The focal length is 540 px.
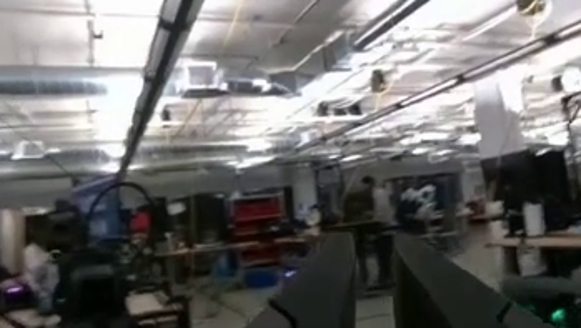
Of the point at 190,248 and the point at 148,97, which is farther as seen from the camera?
the point at 190,248

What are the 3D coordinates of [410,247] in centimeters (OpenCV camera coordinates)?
(2.2, 1.5, 9.6)

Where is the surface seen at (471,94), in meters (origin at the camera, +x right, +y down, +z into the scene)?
(1.946, -0.749, 5.661)

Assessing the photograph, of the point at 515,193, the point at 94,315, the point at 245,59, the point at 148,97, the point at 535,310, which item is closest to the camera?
the point at 94,315

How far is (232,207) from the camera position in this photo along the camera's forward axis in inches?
227.26

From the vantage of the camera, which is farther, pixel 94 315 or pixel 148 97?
pixel 148 97

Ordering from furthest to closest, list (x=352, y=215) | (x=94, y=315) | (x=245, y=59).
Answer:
(x=352, y=215) > (x=245, y=59) > (x=94, y=315)

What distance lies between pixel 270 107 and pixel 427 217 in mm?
2060

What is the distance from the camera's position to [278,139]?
5924 mm

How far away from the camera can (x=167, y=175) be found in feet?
18.897

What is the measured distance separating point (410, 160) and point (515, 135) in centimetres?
117.4

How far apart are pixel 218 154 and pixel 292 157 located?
793 millimetres

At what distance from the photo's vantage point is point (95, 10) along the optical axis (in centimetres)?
404.5

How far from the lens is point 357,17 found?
458.5 cm

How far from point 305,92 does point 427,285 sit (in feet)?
18.884

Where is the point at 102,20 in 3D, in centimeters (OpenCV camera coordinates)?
(-140.7, -107.7, 415.9)

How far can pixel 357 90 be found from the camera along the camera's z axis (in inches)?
227.86

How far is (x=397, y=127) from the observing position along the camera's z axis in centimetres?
590.9

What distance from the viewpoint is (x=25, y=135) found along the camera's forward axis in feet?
17.834

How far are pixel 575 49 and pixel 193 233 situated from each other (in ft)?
13.908

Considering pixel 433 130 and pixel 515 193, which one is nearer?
pixel 515 193

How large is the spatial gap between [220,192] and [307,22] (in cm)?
213.3

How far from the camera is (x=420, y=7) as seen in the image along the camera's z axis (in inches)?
155.46
